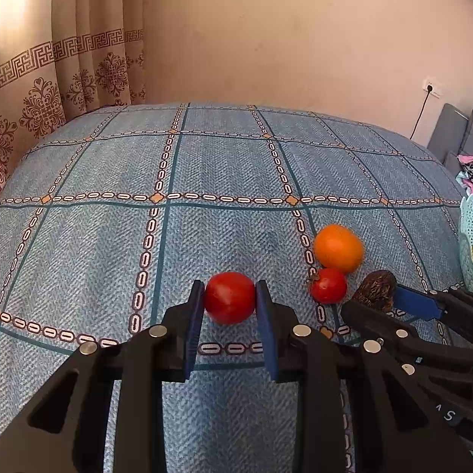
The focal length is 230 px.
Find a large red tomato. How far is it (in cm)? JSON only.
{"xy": [229, 297], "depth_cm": 11.3}
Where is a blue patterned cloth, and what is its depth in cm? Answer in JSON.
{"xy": [193, 239], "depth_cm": 17.8}
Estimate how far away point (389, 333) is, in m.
0.09
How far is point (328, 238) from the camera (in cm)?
16.2
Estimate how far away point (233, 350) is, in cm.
12.7
